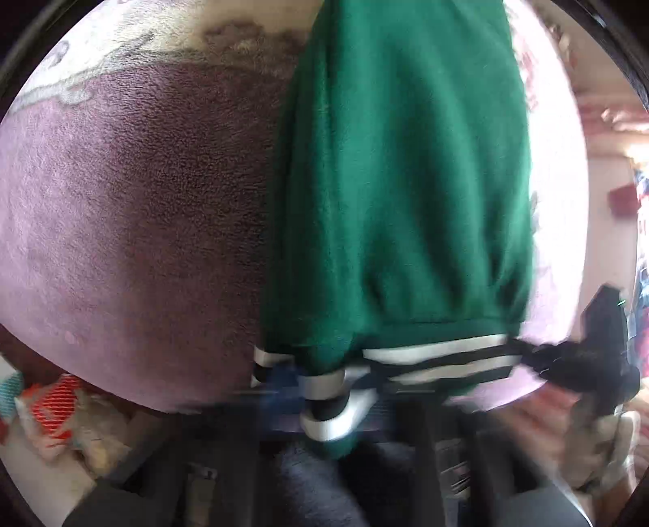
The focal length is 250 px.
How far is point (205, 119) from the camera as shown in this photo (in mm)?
138

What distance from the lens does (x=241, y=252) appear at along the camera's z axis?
167 mm

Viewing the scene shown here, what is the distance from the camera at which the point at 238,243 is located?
0.165m

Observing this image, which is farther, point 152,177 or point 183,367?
point 183,367

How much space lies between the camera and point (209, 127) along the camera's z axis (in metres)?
0.140

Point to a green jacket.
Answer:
(398, 183)

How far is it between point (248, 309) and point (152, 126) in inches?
6.35

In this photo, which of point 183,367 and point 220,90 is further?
point 183,367

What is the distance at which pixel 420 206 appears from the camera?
139 mm

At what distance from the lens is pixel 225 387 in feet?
0.599

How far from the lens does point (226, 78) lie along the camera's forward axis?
0.133 m

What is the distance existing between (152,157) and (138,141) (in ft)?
0.070

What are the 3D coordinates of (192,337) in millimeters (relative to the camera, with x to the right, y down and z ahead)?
(-102, 46, 167)

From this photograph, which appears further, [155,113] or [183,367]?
[183,367]

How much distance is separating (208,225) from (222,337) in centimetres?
8.3

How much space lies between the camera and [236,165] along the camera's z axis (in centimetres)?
15.4

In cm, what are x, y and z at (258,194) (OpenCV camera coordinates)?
(-4.6, -5.7, 16.3)
